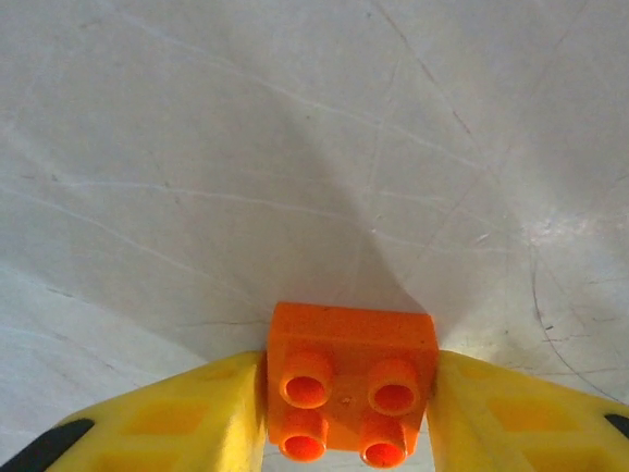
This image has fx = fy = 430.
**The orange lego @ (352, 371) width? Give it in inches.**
I'd put it at 1.2 in.

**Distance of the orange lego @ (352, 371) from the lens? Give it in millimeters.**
80 mm or so.

